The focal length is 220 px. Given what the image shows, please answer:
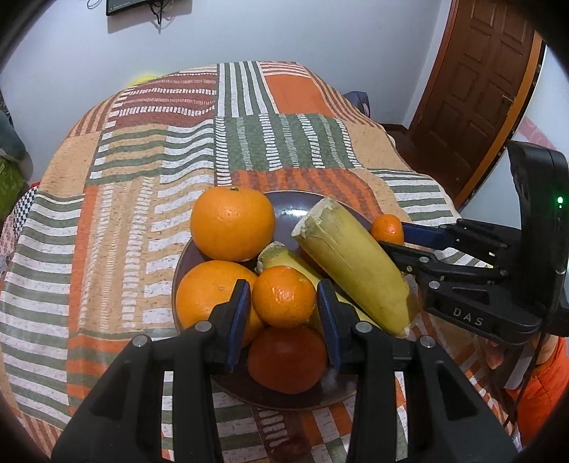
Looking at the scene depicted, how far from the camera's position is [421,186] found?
28.9 cm

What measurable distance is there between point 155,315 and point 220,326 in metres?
0.106

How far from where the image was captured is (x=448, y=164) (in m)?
1.430

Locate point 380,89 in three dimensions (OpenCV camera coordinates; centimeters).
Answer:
(74.6, -109.9, 134.5)

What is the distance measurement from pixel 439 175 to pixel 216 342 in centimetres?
201.8

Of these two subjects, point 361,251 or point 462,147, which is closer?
point 361,251

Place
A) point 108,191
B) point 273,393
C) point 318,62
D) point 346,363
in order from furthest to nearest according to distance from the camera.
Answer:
point 318,62 → point 108,191 → point 273,393 → point 346,363

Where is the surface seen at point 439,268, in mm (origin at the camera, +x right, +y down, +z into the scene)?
(95, 24, 109)

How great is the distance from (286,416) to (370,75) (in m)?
1.760

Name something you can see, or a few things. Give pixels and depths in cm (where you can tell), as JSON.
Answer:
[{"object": "dark brown plate", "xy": [306, 203]}, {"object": "small mandarin", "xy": [283, 296], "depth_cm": 10.2}, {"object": "wooden door", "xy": [484, 89]}, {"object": "red tomato", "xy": [288, 360], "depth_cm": 10.8}]

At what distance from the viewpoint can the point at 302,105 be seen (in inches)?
13.82

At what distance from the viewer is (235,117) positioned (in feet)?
1.011

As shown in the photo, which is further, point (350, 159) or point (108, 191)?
point (350, 159)

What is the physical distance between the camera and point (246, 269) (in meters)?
0.146

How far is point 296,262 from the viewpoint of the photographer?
6.14 inches

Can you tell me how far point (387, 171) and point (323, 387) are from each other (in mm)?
306

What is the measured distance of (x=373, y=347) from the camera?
63 mm

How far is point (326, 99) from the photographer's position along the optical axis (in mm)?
400
